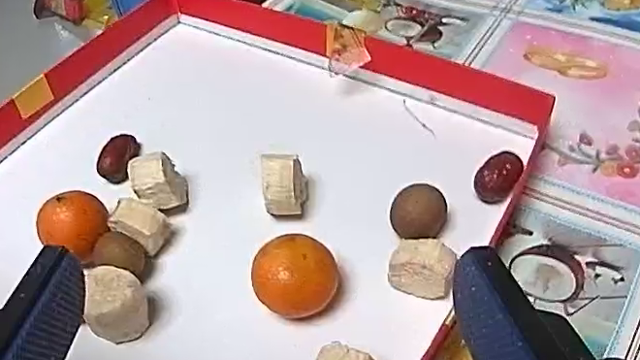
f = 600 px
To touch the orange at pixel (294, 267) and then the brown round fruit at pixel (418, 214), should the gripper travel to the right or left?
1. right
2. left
1
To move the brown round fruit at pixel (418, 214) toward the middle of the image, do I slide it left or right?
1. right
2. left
2
